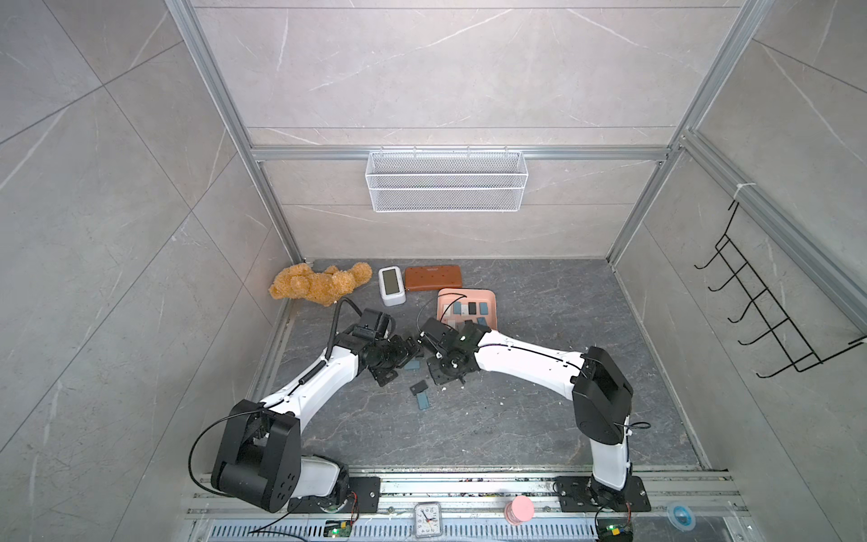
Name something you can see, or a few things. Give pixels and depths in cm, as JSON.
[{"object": "brown leather case", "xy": [417, 278], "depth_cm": 114.8}, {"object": "brown teddy bear", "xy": [327, 287], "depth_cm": 100.7}, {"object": "pink round cap", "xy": [520, 510], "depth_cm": 65.3}]
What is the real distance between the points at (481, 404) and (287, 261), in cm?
86.0
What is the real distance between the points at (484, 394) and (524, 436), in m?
0.14
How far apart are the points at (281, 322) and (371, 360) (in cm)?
61.1
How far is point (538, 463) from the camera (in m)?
0.80
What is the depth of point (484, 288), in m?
1.14
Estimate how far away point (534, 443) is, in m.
0.83
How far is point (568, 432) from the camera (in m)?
0.85
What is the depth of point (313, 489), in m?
0.58
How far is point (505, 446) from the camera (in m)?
0.83
